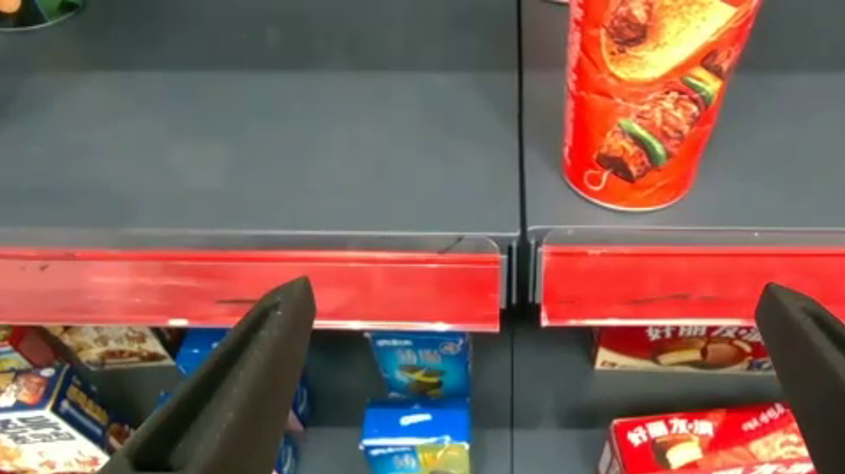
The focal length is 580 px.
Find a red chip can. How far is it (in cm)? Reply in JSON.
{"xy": [653, 97], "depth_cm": 23.3}
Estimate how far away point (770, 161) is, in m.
0.30
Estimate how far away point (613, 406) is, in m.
0.68
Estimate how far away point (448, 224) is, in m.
0.28
